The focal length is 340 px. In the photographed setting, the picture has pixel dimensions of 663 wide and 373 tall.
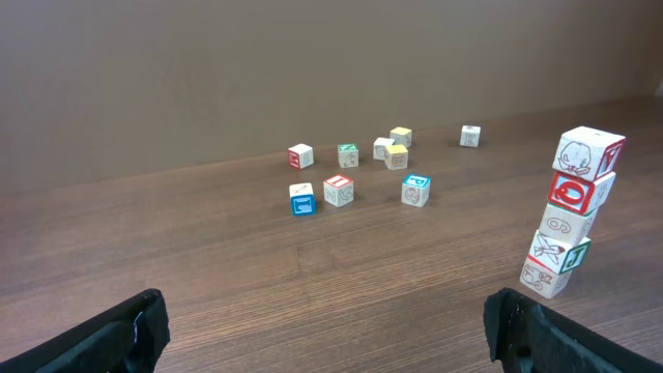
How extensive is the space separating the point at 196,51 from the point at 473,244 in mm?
479

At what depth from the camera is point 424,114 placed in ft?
2.223

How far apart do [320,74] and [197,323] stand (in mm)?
439

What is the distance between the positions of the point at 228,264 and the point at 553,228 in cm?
31.4

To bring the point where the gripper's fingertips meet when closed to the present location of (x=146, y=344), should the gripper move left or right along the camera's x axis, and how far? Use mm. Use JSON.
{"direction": "left", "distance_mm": 47}

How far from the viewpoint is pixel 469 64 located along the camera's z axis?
2.139 feet

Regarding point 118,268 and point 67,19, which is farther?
point 67,19

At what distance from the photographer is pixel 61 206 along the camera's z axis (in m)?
0.493

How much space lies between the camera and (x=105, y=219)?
0.458m

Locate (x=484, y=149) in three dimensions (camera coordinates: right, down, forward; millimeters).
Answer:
(266, -66, 587)

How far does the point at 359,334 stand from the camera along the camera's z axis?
282 millimetres

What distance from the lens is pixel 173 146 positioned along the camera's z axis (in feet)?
1.886

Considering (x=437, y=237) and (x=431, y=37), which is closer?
(x=437, y=237)

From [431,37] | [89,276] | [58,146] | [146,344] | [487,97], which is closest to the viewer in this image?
[146,344]

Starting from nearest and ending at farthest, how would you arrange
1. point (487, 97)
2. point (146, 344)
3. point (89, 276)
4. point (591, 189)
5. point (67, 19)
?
point (146, 344) → point (591, 189) → point (89, 276) → point (67, 19) → point (487, 97)

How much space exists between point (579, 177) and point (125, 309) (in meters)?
0.293

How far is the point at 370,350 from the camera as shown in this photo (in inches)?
10.56

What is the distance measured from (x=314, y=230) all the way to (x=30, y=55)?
465 mm

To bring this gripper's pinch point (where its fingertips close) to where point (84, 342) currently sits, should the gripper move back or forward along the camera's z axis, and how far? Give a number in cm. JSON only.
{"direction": "back", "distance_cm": 3.0}

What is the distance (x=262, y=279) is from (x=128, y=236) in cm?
20.1

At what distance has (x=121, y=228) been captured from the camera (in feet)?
1.428

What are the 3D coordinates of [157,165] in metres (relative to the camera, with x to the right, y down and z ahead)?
(-0.304, -0.039, 0.583)

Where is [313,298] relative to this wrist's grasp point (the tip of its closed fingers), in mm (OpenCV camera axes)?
(-17, 72, 223)

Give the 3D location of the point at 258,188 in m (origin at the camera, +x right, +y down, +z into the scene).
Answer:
(-0.112, 0.001, 0.510)

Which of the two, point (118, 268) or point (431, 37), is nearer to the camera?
point (118, 268)

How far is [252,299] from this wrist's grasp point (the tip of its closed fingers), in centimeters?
24.9

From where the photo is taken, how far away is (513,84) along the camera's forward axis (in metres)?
0.700
